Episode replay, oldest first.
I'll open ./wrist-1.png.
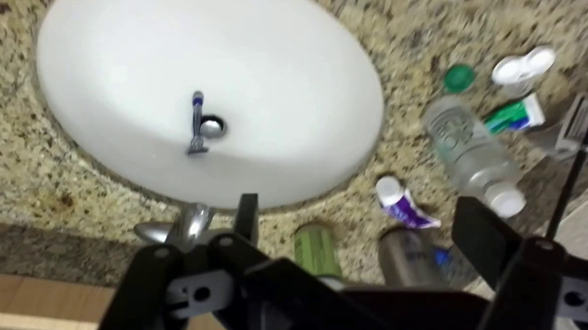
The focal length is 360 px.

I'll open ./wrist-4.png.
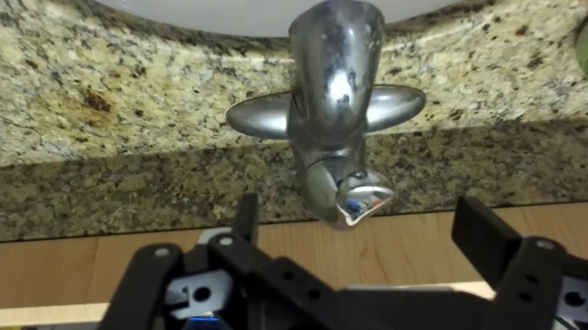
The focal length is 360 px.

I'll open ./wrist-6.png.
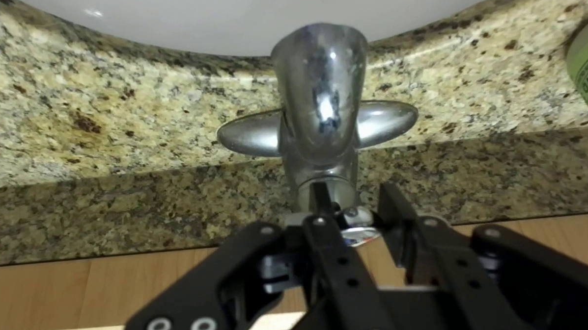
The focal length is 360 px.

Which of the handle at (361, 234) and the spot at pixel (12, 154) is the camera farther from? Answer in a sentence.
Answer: The spot at pixel (12, 154) is deeper.
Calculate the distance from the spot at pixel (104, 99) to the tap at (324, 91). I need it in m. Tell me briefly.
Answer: Close to 0.177 metres.
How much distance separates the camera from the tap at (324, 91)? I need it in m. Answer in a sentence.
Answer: The tap at (324, 91) sits about 0.151 metres away.
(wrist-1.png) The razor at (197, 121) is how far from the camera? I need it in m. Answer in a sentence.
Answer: It's about 0.431 metres away.
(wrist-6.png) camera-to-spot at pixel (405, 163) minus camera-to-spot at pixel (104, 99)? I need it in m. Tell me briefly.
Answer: Approximately 0.064 metres.
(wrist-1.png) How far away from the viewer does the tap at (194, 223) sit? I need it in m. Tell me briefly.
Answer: 0.448 metres from the camera.
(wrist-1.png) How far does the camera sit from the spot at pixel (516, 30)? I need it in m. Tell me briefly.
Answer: 0.371 metres from the camera.
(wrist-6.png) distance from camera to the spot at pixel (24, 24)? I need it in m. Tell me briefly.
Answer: Roughly 0.200 metres from the viewpoint.
